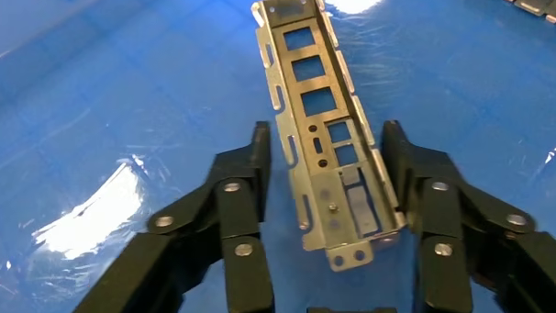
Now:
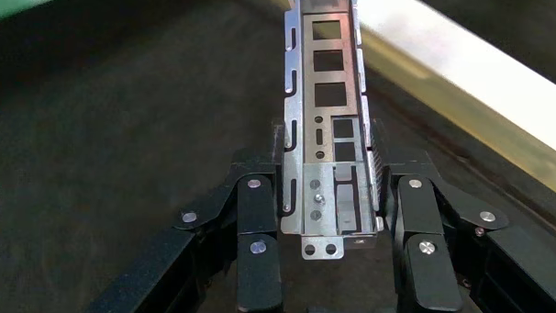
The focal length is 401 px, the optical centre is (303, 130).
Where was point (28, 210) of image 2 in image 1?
out of view
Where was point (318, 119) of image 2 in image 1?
moved
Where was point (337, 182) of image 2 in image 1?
moved
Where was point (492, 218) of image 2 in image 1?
on the gripper
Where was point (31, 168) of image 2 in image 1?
out of view
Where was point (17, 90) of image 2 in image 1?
out of view
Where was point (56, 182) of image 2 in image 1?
out of view
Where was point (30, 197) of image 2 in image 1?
out of view
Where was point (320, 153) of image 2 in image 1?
moved
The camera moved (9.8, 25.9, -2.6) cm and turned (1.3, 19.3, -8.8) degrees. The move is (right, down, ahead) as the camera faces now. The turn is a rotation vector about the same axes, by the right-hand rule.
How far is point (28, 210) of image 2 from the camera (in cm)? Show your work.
In image 1: out of view, so can't triangulate
Depth ≈ 24.5 cm
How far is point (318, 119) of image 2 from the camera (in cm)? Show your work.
In image 1: it moved, so can't triangulate
Depth ≈ 16.4 cm
